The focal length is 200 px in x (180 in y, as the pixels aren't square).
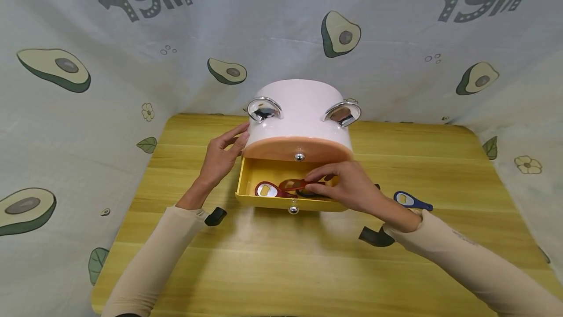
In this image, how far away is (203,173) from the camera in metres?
0.378

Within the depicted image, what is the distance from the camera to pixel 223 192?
55.2 centimetres

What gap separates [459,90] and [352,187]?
1.557 feet

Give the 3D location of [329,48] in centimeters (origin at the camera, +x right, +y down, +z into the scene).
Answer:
(12.2, -26.2, 44.3)

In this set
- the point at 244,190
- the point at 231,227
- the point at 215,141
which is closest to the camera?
the point at 215,141

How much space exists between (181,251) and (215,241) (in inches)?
5.42

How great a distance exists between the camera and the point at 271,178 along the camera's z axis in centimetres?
47.4

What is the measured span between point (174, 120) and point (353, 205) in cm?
61.6

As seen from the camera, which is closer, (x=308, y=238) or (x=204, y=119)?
(x=308, y=238)

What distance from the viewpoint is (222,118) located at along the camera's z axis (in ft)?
2.246

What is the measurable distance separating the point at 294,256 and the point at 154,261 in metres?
0.284

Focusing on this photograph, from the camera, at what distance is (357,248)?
480mm

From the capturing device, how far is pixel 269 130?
38.1cm

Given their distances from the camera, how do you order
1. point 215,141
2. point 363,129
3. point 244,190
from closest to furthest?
point 215,141, point 244,190, point 363,129

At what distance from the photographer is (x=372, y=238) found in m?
0.342

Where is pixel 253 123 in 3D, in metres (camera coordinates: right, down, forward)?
(-0.040, -0.079, 0.418)

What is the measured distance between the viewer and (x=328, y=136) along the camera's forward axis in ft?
1.240

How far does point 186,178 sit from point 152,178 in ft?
0.324

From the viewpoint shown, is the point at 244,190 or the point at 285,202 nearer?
the point at 285,202

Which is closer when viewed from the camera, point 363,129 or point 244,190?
point 244,190

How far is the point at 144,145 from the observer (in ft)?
1.903

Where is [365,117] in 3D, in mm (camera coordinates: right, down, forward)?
(294, -143, 654)

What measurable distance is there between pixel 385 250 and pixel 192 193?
0.453 meters
